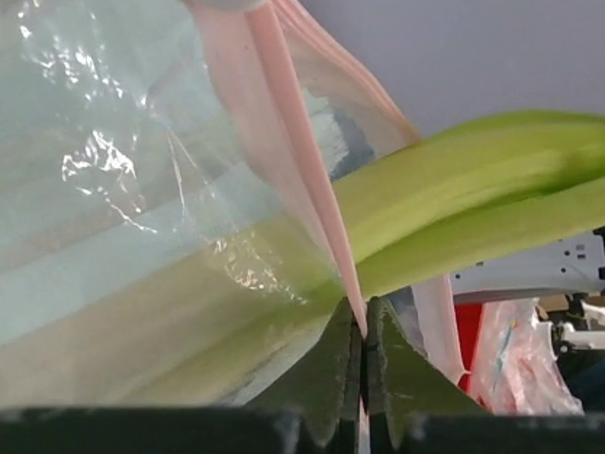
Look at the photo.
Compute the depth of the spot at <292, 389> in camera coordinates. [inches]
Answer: 3 in
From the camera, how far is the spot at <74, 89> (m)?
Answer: 0.27 m
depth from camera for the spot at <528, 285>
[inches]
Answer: 23 in
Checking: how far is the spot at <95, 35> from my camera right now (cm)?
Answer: 26 cm
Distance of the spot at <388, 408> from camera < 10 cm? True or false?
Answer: true
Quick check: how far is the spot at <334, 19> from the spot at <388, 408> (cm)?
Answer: 83 cm
